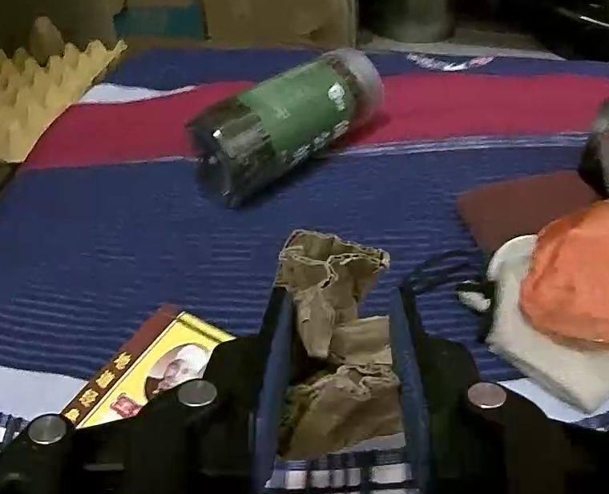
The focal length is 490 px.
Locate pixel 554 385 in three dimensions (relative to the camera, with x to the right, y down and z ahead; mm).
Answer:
(103, 61, 184)

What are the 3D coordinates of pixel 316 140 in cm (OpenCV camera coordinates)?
(0.7, -6.5, 29.8)

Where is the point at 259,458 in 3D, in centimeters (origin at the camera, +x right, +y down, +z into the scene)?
(-0.8, 3.4, 7.4)

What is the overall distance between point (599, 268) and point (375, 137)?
0.19m

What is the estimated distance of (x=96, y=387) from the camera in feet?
0.59

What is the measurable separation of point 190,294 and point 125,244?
0.189 ft

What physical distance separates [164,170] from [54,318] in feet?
0.43

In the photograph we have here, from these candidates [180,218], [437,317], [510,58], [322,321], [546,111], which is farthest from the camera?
[510,58]

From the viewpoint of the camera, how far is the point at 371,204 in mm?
286

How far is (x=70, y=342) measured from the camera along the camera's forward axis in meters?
0.22

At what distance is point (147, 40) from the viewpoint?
0.68 m

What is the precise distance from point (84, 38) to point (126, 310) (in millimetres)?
602

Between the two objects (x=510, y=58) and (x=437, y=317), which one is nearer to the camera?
(x=437, y=317)

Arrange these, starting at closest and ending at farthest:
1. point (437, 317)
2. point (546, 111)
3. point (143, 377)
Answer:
1. point (143, 377)
2. point (437, 317)
3. point (546, 111)

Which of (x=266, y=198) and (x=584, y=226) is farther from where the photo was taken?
(x=266, y=198)

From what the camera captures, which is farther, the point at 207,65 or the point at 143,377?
the point at 207,65

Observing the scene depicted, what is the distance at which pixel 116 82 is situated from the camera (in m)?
0.39

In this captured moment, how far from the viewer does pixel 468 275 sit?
24.0 centimetres

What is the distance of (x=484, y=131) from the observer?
0.33 m

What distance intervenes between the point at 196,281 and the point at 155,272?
2.5 centimetres

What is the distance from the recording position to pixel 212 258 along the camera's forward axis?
261 mm

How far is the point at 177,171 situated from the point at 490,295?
0.685 ft

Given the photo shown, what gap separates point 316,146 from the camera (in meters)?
0.30
